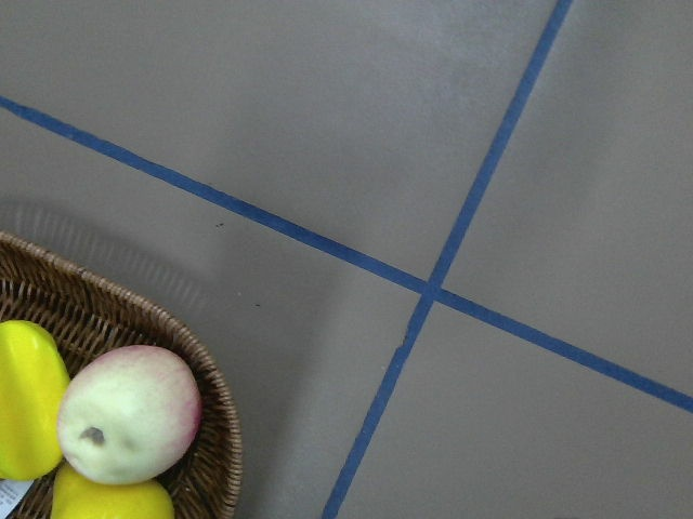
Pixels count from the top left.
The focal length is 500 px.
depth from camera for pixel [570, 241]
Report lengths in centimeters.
35.2 cm
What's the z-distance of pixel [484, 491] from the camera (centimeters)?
35.5 cm
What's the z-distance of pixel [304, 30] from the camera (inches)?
14.2 in
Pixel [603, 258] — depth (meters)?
0.351 m
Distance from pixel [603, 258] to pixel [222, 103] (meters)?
0.293 m
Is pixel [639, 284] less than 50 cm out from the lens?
yes
